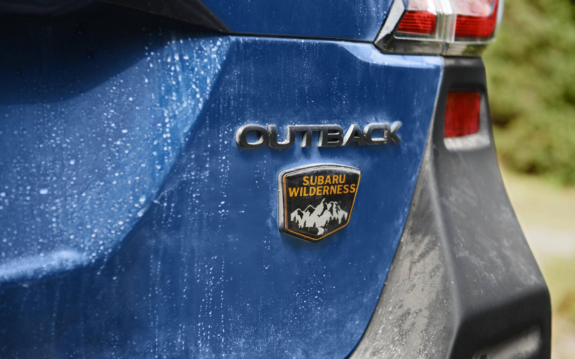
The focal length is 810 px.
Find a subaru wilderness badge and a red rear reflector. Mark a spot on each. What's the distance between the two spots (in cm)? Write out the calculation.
Subaru wilderness badge: at (316, 199), depth ≈ 75.4 cm
Red rear reflector: at (461, 114), depth ≈ 88.7 cm
Difference across the image ≈ 18.8 cm
Depth difference = 88.7 - 75.4 = 13.3 cm
Straight-line distance = √(difference across the image² + depth difference²) = √(18.8² + 13.3²) = 23.0 cm
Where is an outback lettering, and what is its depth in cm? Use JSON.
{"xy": [323, 138], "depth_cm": 74.9}
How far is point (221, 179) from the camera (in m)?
0.704
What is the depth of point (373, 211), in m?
0.801
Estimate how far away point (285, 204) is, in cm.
73.7
